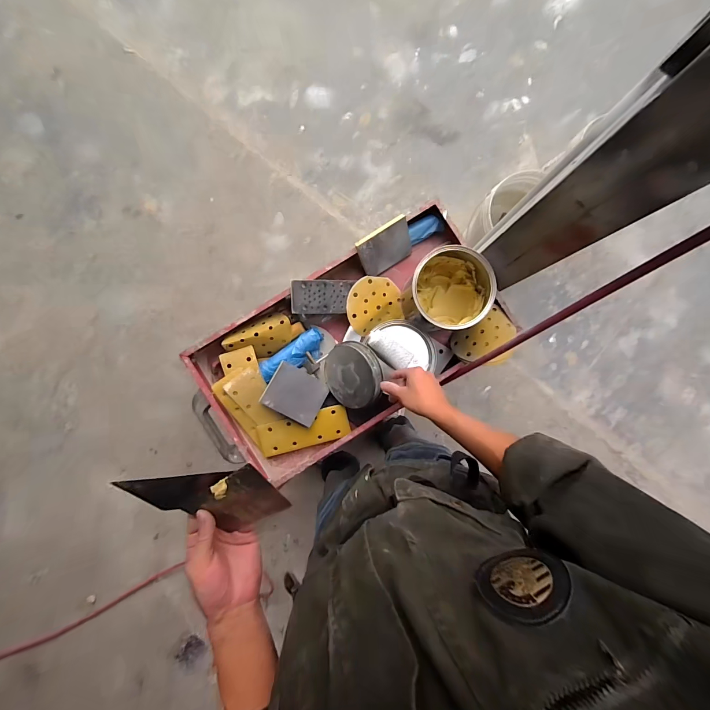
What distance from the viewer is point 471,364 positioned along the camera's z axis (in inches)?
26.02

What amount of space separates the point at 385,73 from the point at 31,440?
2.07 meters

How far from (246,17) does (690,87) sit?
6.032ft

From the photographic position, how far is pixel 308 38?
139.5cm

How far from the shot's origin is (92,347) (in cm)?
137.6

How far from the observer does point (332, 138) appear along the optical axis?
141.2 cm

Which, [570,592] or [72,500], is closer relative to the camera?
[570,592]

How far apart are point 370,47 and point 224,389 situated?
1599mm

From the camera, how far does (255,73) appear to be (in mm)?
1399

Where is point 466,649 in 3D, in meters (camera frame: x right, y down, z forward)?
(0.071, 0.188, 0.207)

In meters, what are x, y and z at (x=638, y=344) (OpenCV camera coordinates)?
(1.220, -0.044, 1.398)

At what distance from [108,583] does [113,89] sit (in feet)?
6.72

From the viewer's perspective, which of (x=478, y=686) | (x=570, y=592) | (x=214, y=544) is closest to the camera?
(x=478, y=686)

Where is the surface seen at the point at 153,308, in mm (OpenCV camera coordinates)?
(-866, -200, 1394)

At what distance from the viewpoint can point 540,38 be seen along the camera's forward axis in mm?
1434

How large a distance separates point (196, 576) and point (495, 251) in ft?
2.22

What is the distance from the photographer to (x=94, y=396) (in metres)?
1.36

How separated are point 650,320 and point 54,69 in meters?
2.69

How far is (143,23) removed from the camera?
4.490 feet

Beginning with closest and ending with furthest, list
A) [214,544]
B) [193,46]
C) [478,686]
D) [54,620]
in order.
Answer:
[478,686] < [214,544] < [54,620] < [193,46]

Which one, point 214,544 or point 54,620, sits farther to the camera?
point 54,620

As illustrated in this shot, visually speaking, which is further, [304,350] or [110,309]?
[110,309]

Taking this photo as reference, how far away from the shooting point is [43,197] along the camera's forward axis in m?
1.35
